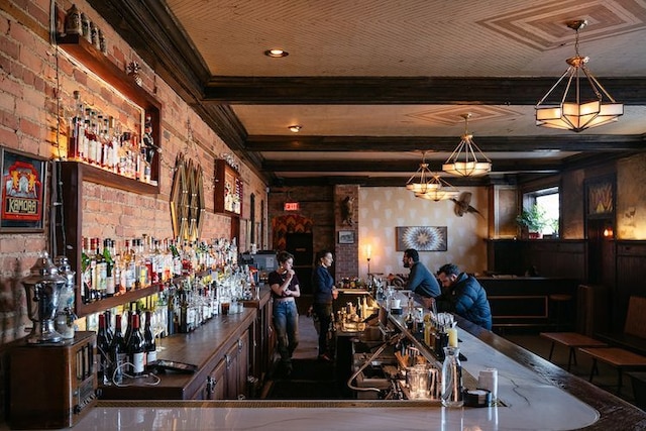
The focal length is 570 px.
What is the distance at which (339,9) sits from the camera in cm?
377

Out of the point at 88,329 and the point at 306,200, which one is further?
the point at 306,200

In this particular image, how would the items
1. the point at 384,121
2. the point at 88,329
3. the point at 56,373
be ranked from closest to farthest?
the point at 56,373 → the point at 88,329 → the point at 384,121

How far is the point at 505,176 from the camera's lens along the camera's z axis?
14172 millimetres

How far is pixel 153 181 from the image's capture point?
13.3 feet

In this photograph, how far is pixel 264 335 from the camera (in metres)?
7.34

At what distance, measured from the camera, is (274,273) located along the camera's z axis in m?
7.61

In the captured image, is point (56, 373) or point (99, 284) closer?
point (56, 373)

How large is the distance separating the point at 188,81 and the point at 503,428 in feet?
12.1

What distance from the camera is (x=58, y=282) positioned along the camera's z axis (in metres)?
2.25

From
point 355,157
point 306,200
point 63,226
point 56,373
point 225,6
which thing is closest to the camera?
point 56,373

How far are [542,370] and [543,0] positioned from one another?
230 centimetres

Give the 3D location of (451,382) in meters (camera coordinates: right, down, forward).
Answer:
(0.55, 0.71, 2.45)

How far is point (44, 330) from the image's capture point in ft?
7.15

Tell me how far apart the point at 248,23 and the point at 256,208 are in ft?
27.3

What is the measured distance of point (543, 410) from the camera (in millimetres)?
2332

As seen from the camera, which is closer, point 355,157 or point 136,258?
point 136,258

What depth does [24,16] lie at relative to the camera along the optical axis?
95.8 inches

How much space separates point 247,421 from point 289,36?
119 inches

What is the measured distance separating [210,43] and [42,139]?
214cm

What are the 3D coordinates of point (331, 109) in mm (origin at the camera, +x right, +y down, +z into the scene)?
(103, -1272, 6867)

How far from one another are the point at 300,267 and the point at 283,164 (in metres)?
4.85

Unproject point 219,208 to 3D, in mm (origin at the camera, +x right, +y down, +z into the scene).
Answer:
(-1280, -87, 7078)
